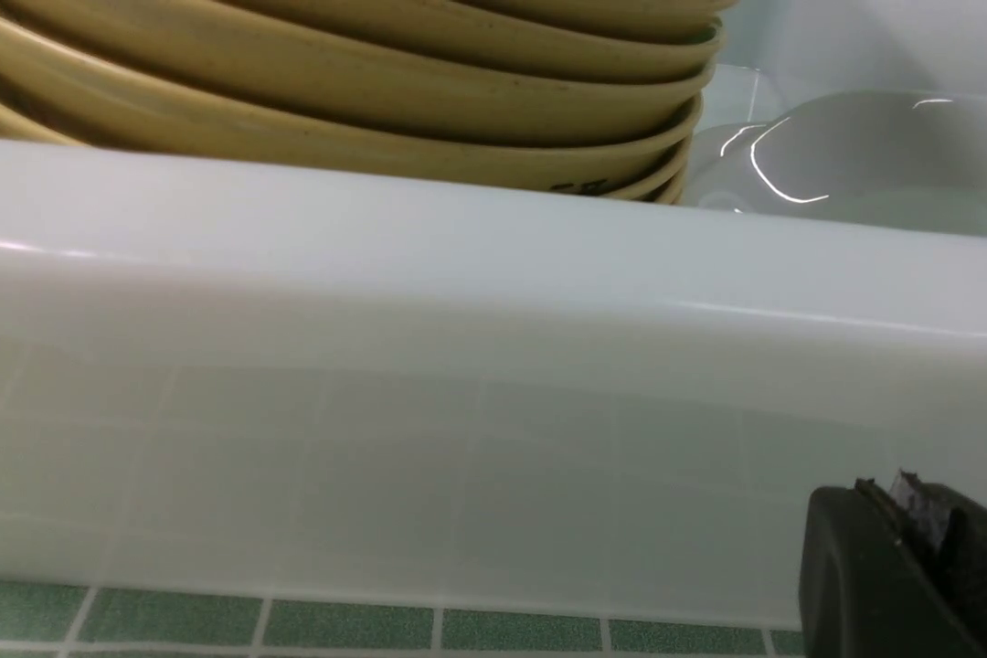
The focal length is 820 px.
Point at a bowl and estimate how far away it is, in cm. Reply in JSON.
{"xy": [257, 58], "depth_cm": 14.5}
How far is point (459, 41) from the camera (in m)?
0.152
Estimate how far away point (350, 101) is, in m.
0.153
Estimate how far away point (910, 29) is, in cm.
38.5
